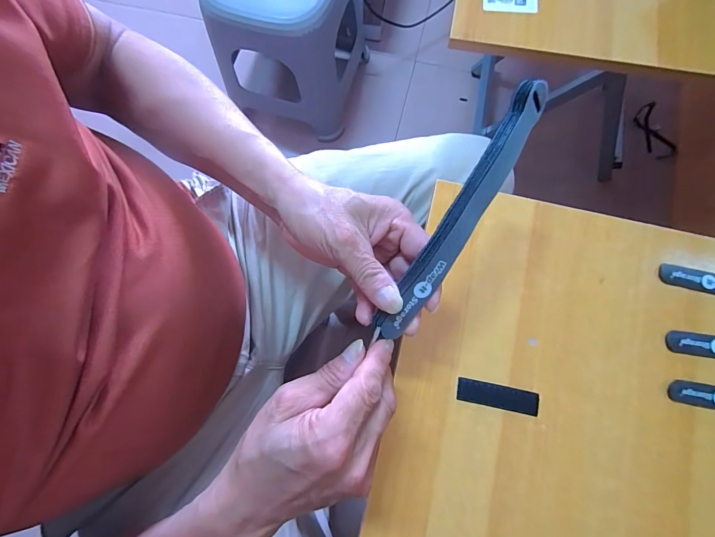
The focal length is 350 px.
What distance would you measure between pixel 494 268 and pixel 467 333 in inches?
2.63

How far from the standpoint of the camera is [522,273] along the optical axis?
0.33m

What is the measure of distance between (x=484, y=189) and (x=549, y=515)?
26.4 cm

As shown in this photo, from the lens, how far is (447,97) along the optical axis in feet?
3.17

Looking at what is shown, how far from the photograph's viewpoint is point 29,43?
183mm

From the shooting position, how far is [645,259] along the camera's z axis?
0.33 meters

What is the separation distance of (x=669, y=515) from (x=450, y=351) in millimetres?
206

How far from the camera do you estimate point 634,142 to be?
886 mm

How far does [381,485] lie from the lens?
299 millimetres

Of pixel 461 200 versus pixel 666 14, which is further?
pixel 666 14

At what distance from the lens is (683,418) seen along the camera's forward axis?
29.6 cm

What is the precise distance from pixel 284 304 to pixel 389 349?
20.9 cm

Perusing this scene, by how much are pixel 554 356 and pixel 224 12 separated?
791mm

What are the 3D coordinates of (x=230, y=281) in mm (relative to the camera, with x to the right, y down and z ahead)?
(-119, 12, 328)

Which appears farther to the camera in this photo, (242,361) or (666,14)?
(666,14)

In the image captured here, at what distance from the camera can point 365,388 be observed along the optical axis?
219 mm

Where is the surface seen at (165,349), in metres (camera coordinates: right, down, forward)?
(-0.144, 0.061, 0.264)

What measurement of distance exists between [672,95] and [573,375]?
3.013 feet

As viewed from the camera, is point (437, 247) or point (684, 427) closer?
point (437, 247)

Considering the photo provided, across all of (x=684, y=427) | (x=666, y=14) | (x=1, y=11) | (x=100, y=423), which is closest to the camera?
(x=1, y=11)

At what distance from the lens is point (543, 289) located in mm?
325

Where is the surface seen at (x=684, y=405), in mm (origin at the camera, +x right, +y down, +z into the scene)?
(278, 116, 298)

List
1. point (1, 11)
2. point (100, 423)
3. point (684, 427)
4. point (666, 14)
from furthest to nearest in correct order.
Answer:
point (666, 14) → point (684, 427) → point (100, 423) → point (1, 11)
